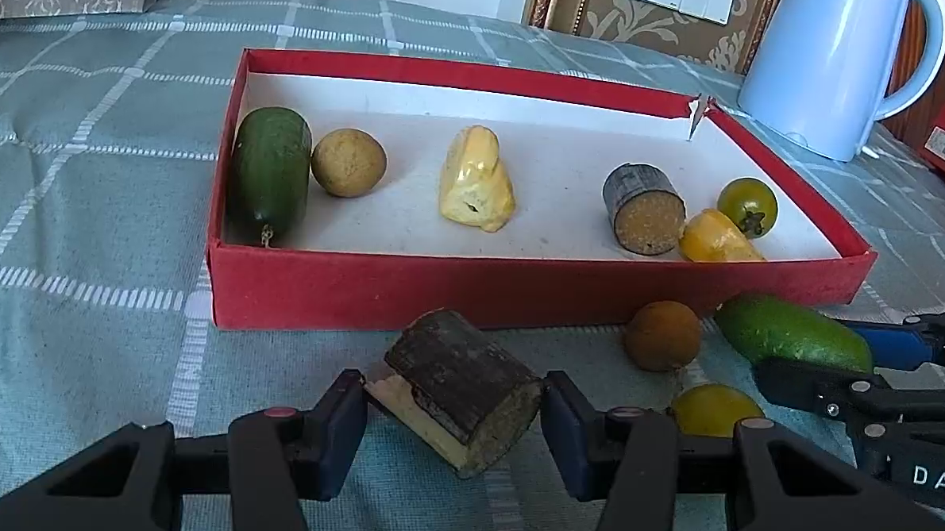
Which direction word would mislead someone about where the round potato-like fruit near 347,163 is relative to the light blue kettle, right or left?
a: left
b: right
b: right
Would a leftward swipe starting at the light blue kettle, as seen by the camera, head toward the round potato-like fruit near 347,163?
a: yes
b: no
a: yes
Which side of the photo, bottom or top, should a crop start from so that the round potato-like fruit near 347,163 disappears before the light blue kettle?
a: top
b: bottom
b: bottom
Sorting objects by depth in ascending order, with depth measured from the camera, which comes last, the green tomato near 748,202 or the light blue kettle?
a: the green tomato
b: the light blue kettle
b: the light blue kettle
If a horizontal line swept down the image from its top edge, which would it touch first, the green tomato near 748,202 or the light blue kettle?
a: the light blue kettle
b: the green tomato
a: the light blue kettle
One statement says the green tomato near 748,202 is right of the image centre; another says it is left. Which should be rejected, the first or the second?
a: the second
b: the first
a: the second
